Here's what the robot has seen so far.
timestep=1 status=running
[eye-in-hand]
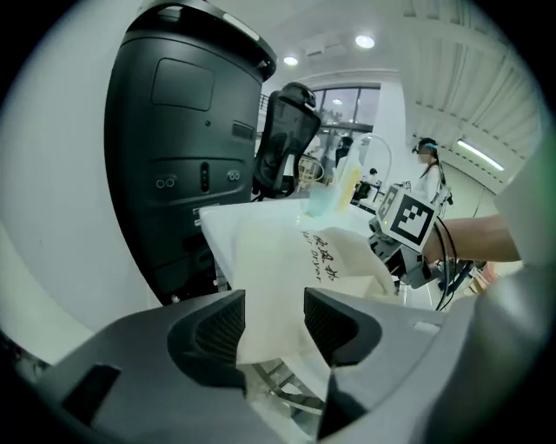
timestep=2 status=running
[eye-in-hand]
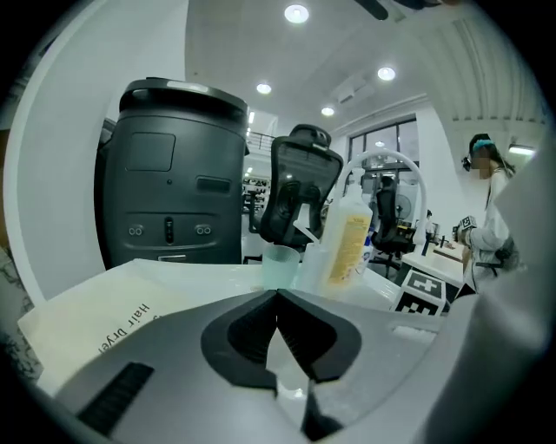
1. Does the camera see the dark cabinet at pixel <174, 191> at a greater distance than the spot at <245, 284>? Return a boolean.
True
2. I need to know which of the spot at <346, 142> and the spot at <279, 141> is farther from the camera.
Between the spot at <346, 142> and the spot at <279, 141>, the object deeper in the scene is the spot at <346, 142>.
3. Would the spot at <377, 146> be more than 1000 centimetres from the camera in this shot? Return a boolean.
False
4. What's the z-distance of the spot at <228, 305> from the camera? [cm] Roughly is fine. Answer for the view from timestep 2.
From the lens, the spot at <228, 305> is about 7 centimetres away.
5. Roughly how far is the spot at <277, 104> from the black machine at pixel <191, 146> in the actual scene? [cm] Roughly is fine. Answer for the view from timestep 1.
The direct distance between the spot at <277, 104> and the black machine at pixel <191, 146> works out to 64 centimetres.
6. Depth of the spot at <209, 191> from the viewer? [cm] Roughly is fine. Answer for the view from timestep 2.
The camera depth at the spot at <209, 191> is 41 centimetres.
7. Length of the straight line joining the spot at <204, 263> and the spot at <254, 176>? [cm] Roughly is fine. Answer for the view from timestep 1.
Straight-line distance, the spot at <204, 263> to the spot at <254, 176>: 64 centimetres.
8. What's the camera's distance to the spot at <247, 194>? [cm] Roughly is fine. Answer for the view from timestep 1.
The depth of the spot at <247, 194> is 55 centimetres.
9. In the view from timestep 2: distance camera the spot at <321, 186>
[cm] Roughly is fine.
The camera sees the spot at <321, 186> at a depth of 86 centimetres.
